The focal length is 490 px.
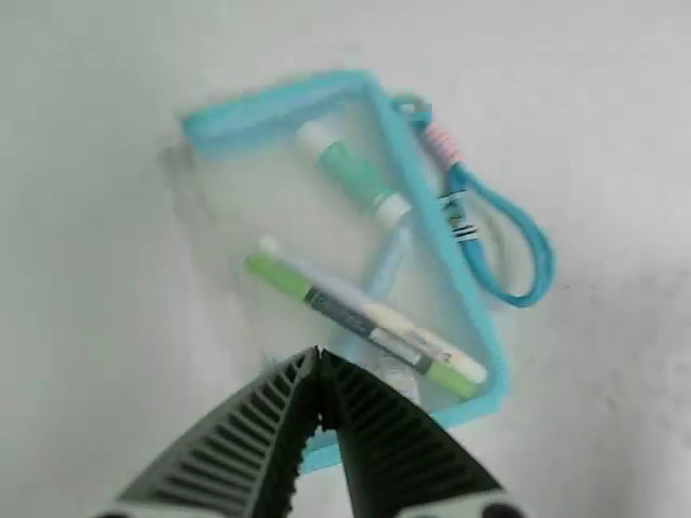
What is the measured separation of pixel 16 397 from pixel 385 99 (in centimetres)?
28.3

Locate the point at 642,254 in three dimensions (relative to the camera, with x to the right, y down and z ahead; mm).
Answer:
(166, -4, 273)

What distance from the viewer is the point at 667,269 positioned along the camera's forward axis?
271 mm

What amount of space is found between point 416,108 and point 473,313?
0.125 metres

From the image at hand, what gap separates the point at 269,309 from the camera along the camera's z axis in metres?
0.291

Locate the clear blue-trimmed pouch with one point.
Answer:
(233, 206)

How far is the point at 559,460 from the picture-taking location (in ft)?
0.865

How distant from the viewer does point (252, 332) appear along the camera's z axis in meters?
0.289

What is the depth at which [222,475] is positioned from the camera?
0.084 metres

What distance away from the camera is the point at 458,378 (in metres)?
0.252

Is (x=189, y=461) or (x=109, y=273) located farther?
(x=109, y=273)

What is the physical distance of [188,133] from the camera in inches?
11.93

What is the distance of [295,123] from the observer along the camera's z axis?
0.298m

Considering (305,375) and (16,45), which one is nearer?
(305,375)

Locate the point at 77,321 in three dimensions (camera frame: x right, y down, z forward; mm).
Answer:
(-163, 36, 298)

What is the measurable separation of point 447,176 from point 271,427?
221 millimetres

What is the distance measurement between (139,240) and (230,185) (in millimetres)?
66
